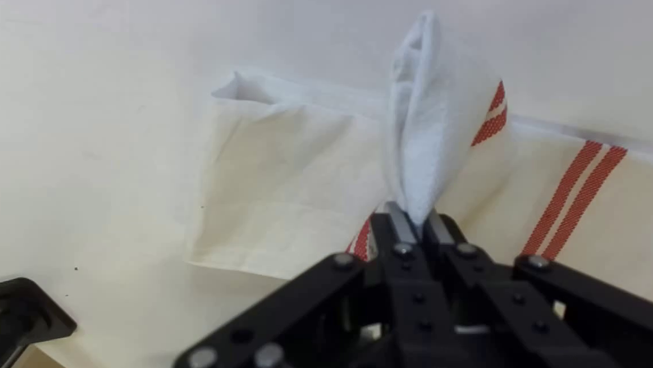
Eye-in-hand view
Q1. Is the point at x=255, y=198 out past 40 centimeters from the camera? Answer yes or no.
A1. No.

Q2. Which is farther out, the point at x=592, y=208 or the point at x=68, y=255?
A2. The point at x=68, y=255.

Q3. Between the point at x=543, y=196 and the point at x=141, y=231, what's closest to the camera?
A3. The point at x=543, y=196.

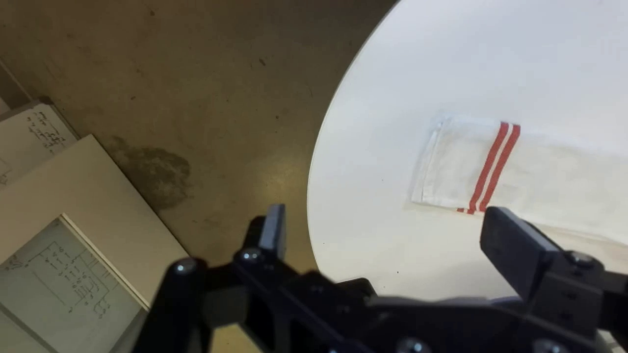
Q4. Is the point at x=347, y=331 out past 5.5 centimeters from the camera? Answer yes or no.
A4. Yes.

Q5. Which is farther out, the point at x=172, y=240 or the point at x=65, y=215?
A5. The point at x=172, y=240.

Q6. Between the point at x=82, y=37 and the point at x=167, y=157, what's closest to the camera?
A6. The point at x=82, y=37.

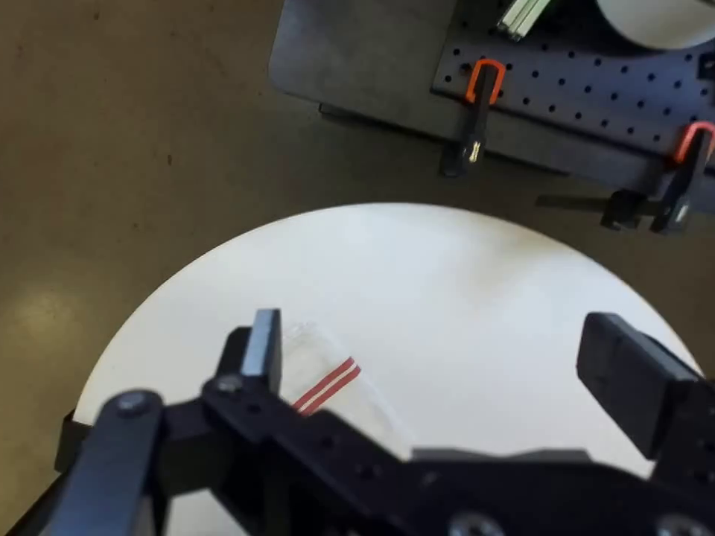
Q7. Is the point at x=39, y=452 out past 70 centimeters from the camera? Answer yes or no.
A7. Yes.

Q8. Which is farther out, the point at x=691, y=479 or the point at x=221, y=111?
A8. The point at x=221, y=111.

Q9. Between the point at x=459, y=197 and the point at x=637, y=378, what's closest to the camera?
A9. The point at x=637, y=378.

